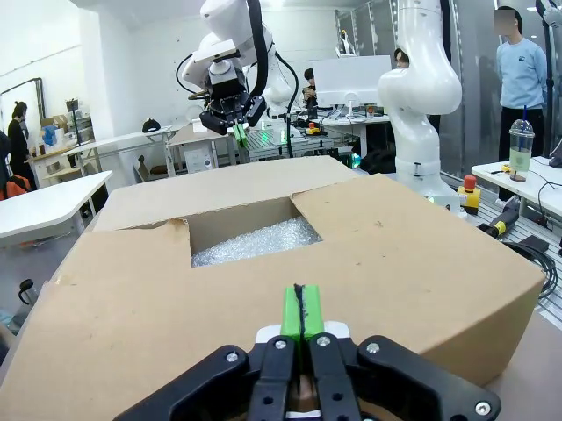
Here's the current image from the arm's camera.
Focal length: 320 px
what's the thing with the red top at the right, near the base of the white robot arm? it looks like a red and yellow emergency stop button.
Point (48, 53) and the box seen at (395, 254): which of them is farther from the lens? point (48, 53)
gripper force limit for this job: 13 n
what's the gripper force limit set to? 13 n
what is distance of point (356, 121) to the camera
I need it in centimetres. 218 centimetres
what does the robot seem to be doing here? maybe unpacking or packing a box
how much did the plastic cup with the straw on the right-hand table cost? can't tell from a photo
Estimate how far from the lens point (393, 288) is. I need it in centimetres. 18 centimetres
